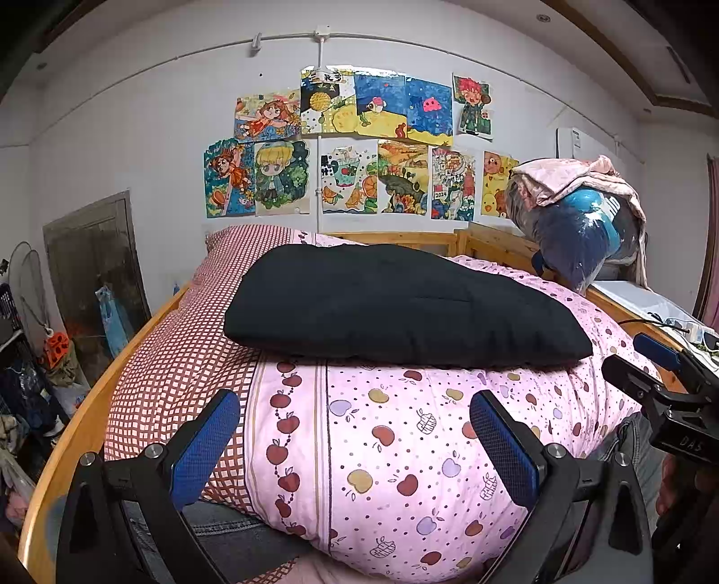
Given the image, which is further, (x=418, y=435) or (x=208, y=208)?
(x=208, y=208)

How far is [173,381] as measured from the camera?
0.833 ft

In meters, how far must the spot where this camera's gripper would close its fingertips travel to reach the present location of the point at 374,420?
0.112

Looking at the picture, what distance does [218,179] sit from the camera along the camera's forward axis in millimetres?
1050

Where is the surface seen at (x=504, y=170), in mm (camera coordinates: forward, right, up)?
(1201, 811, 760)

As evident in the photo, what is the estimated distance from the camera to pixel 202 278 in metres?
0.524

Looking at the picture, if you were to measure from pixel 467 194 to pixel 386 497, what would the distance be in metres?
1.407

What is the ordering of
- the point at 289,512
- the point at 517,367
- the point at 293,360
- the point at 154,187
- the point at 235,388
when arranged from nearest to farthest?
the point at 289,512 → the point at 235,388 → the point at 293,360 → the point at 517,367 → the point at 154,187

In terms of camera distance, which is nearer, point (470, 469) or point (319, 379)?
point (470, 469)

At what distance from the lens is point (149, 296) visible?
122.2 centimetres

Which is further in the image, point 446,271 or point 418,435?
point 446,271

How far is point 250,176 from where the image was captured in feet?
3.527

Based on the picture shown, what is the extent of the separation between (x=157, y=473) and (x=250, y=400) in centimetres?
18.4

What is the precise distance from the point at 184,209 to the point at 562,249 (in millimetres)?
1513

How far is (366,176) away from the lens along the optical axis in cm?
115.2

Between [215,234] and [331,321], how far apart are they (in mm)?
626

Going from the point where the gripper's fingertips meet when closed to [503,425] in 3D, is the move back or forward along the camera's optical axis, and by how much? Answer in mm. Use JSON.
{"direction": "back", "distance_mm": 48}

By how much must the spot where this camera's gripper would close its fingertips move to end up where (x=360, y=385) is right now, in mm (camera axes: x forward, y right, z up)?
(129, 5, -37)

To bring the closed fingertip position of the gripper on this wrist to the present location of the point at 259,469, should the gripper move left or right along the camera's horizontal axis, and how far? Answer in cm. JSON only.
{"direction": "left", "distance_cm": 7.6}

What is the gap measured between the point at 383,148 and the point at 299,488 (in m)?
1.283

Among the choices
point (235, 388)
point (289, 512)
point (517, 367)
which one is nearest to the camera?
point (289, 512)

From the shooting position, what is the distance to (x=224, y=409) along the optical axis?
9.6 centimetres

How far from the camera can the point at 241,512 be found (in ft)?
0.617

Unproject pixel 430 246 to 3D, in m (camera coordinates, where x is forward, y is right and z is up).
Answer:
(1.291, 0.367, 0.308)

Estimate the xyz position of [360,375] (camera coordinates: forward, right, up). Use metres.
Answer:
(0.274, 0.005, -0.066)

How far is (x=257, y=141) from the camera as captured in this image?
100.7cm

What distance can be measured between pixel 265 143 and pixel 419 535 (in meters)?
1.335
